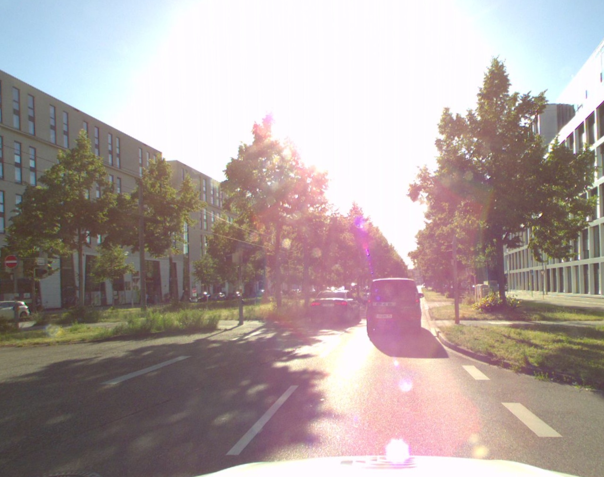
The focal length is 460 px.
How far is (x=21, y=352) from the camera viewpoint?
12442mm

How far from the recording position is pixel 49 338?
50.6 ft

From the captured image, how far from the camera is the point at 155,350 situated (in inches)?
466

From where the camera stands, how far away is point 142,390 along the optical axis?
722 centimetres

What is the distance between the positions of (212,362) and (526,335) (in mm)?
7804

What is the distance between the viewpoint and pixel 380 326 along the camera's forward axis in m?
13.4

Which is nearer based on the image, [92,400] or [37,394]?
[92,400]

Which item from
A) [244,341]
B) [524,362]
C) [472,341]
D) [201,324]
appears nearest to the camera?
[524,362]

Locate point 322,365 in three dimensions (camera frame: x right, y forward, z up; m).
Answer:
(0.45, 8.81, -2.44)

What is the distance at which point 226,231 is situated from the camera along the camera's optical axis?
46.1 metres

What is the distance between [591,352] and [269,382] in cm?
648

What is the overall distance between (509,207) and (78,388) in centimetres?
1653

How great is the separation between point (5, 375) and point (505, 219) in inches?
664

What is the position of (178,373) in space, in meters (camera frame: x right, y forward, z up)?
(-2.14, 8.50, -2.41)

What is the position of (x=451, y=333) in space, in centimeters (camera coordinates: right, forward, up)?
(433, 1245, -266)

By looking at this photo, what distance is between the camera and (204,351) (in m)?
11.2

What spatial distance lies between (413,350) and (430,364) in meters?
1.96

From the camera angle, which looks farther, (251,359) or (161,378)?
(251,359)

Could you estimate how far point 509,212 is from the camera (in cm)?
1778

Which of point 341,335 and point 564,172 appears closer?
point 341,335

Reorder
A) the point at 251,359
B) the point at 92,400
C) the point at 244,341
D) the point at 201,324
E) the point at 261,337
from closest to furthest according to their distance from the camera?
the point at 92,400, the point at 251,359, the point at 244,341, the point at 261,337, the point at 201,324

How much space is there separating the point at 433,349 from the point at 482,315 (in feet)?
32.5

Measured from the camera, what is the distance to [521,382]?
6721 mm
